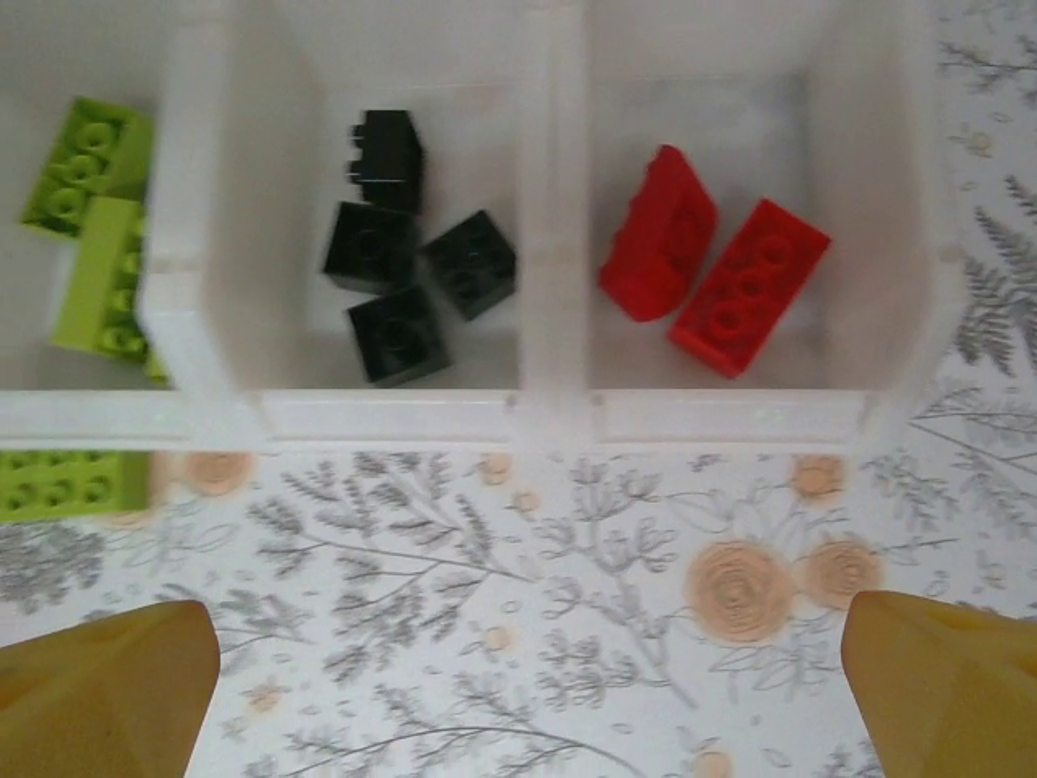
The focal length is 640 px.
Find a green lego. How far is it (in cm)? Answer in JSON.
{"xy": [102, 146], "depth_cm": 27.2}
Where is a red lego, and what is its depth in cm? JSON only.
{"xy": [725, 324], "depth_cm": 24.3}
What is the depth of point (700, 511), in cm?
25.2
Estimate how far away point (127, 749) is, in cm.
7.4
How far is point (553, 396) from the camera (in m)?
0.212
